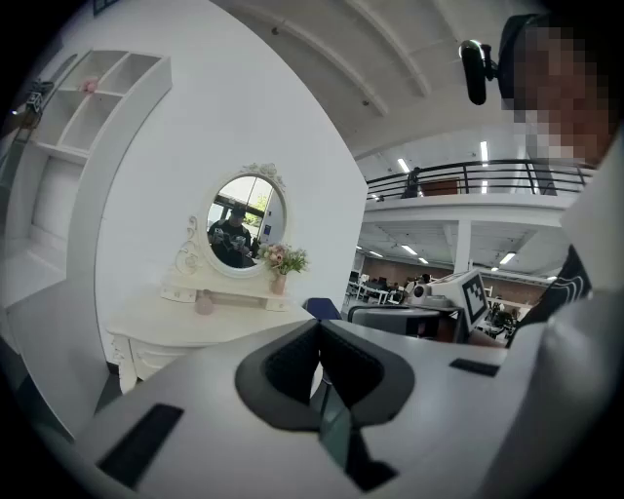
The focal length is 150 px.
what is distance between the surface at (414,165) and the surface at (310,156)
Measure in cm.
Approximately 442.7cm.
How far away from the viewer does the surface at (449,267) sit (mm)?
Approximately 5068mm.
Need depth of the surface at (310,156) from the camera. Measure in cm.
Approximately 100.8cm.
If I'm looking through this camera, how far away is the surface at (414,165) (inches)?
Approximately 142.1in.
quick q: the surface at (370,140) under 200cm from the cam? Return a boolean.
False
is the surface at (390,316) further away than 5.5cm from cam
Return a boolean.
True
